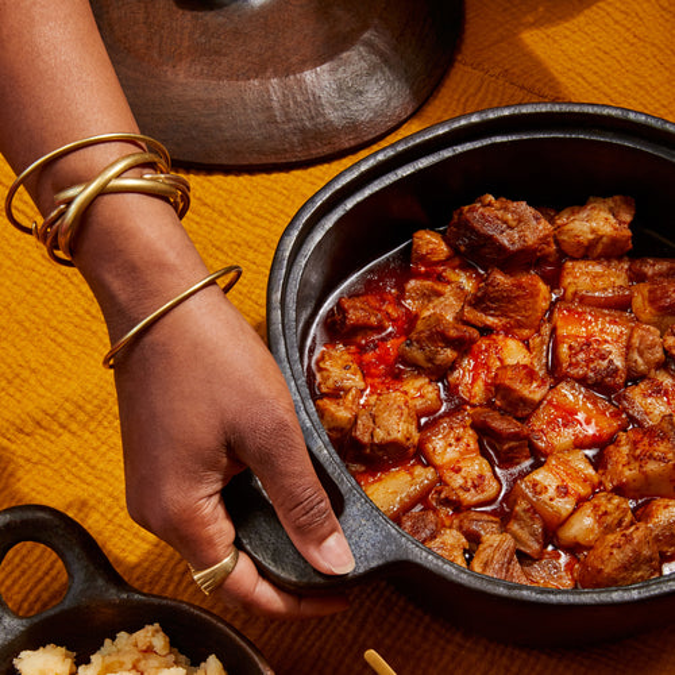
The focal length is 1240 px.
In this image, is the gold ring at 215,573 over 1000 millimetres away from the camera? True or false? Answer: false
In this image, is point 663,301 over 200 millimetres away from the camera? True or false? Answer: true
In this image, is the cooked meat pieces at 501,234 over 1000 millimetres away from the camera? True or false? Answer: false
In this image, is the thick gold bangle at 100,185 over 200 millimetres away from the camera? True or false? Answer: true
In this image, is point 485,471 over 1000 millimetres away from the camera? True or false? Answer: false
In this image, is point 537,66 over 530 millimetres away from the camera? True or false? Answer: true
